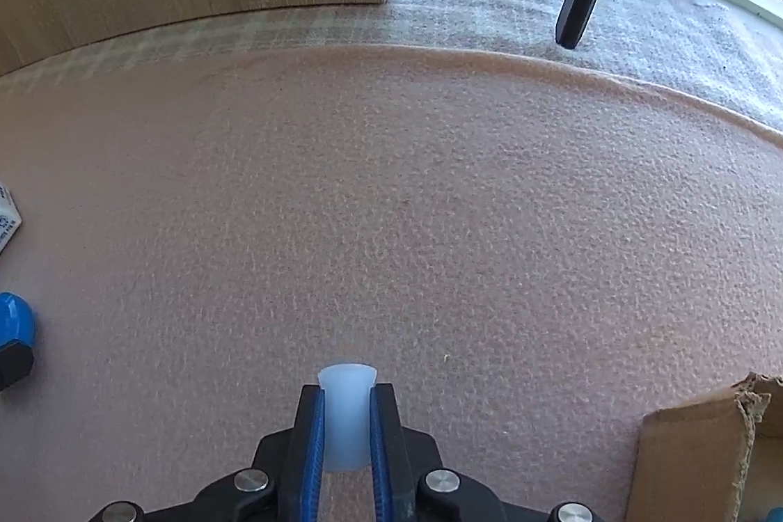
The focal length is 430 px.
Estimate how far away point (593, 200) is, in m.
0.157
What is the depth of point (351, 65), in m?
0.206
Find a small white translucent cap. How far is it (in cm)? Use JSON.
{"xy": [345, 383], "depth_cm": 11.9}
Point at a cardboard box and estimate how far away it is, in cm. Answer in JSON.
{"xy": [690, 490], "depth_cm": 7.6}
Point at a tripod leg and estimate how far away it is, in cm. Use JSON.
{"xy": [573, 9], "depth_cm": 17.7}
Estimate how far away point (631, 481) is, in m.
0.117
